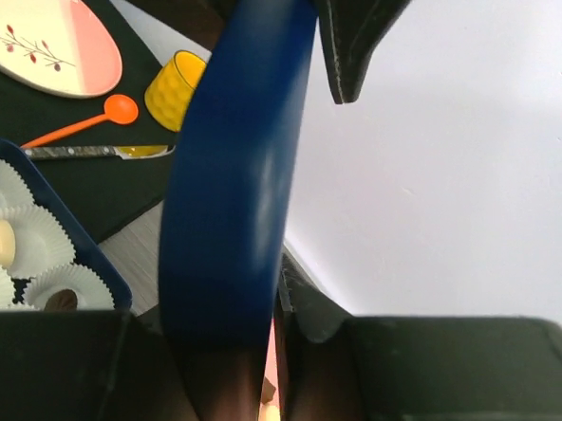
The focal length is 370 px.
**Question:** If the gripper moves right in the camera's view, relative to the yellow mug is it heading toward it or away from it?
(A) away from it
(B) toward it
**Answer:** (A)

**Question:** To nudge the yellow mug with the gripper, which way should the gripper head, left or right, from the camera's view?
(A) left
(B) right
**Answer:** (A)

